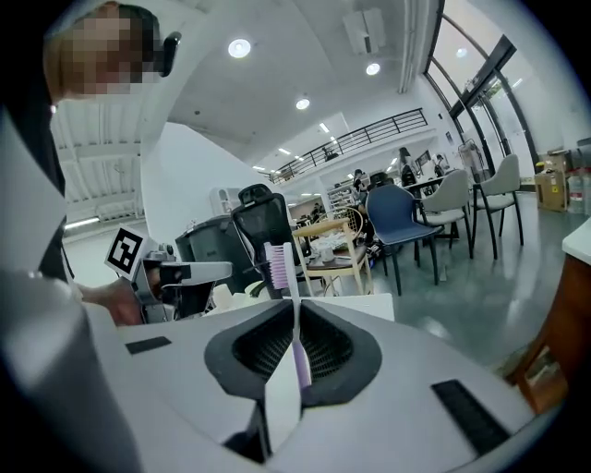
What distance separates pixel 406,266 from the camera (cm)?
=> About 112.6 centimetres from the camera.
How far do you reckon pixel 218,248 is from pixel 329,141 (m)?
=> My estimate is 6.413 metres.
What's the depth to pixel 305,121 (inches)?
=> Somewhere near 209.6 inches.
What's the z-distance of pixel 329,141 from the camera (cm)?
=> Around 558.2 centimetres.
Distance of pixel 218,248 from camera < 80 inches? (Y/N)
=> Y.
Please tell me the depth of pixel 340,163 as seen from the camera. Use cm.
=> Its depth is about 530.5 centimetres.
